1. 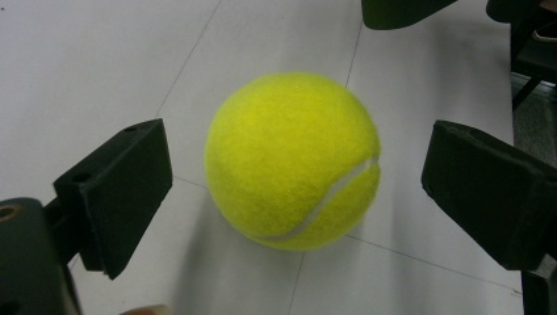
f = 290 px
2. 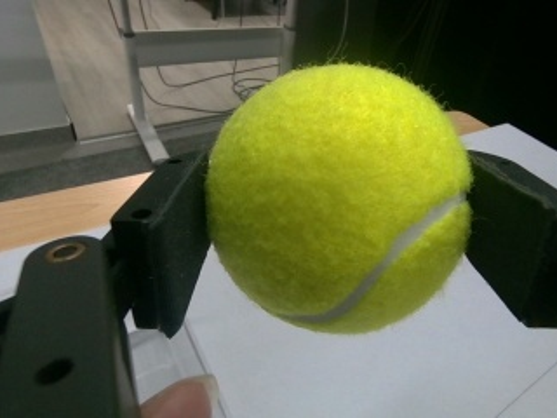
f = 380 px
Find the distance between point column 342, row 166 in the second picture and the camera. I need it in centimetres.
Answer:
7.9 centimetres
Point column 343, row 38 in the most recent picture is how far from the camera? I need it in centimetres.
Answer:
186.6 centimetres
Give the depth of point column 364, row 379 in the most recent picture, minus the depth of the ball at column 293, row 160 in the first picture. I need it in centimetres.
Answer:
18.4 centimetres
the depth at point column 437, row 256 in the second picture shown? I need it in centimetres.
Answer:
8.5 centimetres
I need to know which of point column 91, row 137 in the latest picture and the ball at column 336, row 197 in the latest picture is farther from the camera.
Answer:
Point column 91, row 137 in the latest picture
